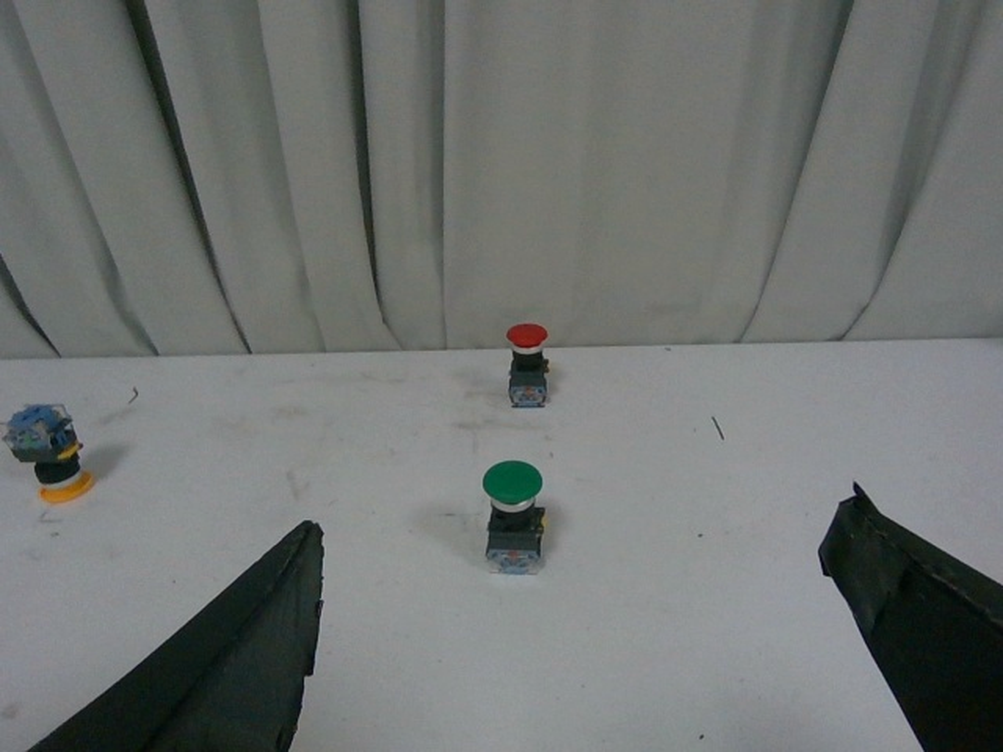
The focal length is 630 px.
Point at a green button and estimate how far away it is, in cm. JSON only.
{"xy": [513, 481], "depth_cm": 39.7}
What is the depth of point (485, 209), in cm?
60.0
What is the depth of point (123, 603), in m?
0.414
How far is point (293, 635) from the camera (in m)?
0.088
